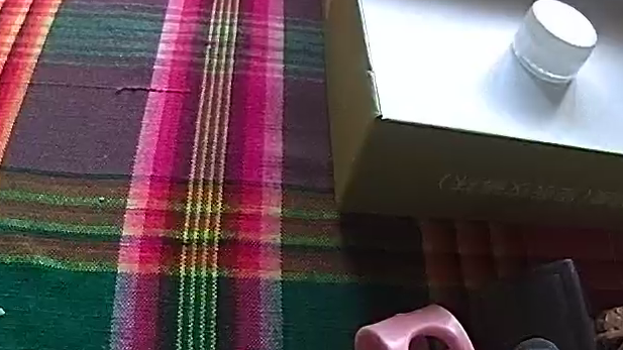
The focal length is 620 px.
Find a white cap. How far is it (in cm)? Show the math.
Position in the image: (552, 43)
Edges: (521, 21), (584, 61)
Size in pixels = √((584 − 521)² + (61 − 21)²) = 75 px
True size ≈ 2.6 cm
Distance = focal length × true size ÷ size in pixels = 620 × 2.6 ÷ 75 = 21.5 cm
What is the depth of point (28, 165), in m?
0.14
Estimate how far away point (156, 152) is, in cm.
15.4
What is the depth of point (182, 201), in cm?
14.9
